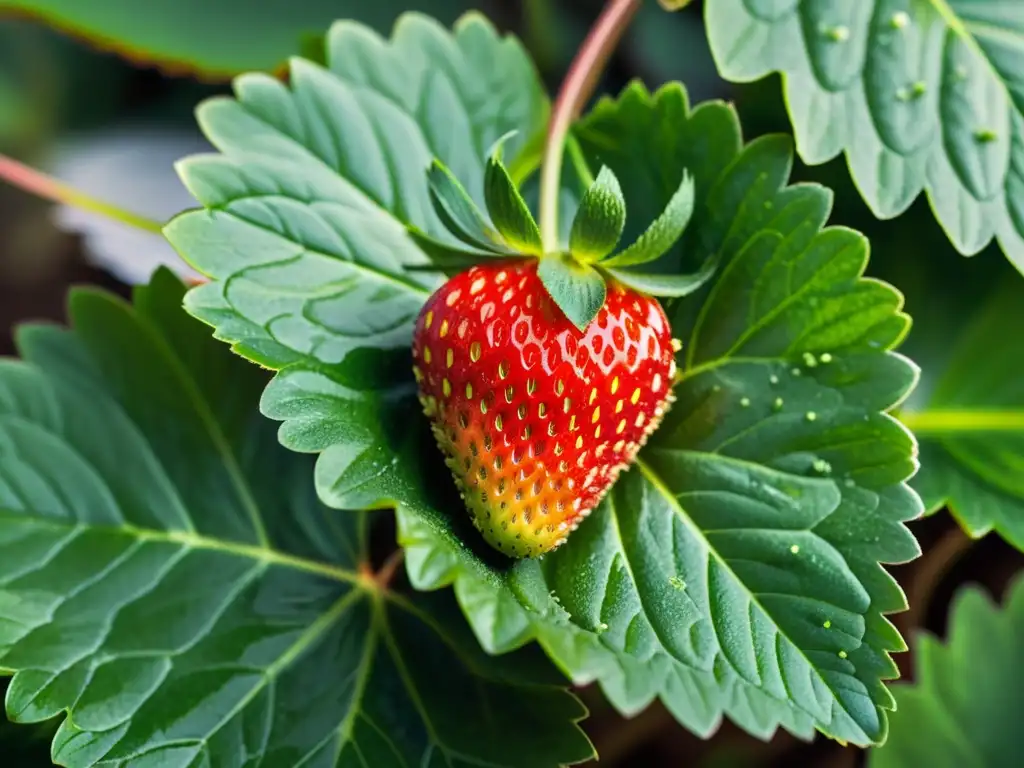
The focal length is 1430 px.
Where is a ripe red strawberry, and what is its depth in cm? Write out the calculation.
Position in the image: (538, 398)
Edges: (527, 259), (548, 550)
Span in pixels = √((548 - 527)² + (550 - 259)²) = 292 px
True span ≈ 3.4 cm
Distance = focal length × true span / span in pixels = 1430 × 3.4 / 292 = 16.7 cm
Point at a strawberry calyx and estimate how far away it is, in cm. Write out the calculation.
Position in the image: (583, 248)
Edges: (411, 226), (715, 266)
Span in pixels = √((715 - 411)² + (266 - 226)²) = 307 px
True span ≈ 3.6 cm
Distance = focal length × true span / span in pixels = 1430 × 3.6 / 307 = 16.8 cm
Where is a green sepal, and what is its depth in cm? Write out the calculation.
Position in the image: (509, 206)
Edges: (491, 153), (528, 253)
Span in pixels = √((528 - 491)² + (253 - 153)²) = 107 px
True span ≈ 1.2 cm
Distance = focal length × true span / span in pixels = 1430 × 1.2 / 107 = 16.0 cm
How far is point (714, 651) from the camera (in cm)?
16.5
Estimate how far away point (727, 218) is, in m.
0.184
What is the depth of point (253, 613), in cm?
19.0
